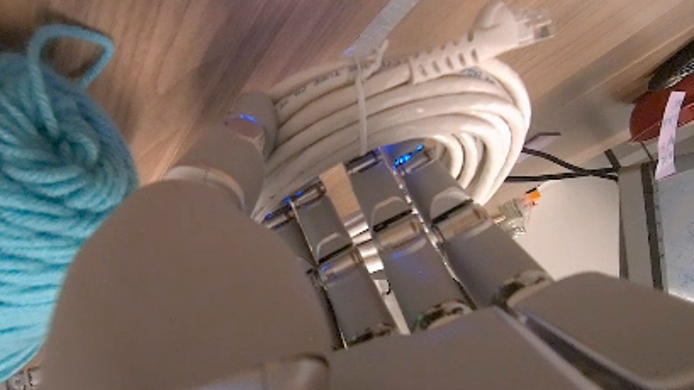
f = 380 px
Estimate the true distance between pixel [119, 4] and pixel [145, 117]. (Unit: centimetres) about 6.6 centimetres
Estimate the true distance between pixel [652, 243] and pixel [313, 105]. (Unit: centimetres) about 43.0 centimetres
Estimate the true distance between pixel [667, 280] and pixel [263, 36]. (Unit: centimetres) about 44.3 centimetres
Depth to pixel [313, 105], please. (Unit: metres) about 0.127 metres
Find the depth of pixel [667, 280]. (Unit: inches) about 16.6 inches
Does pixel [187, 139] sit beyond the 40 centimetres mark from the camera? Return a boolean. false
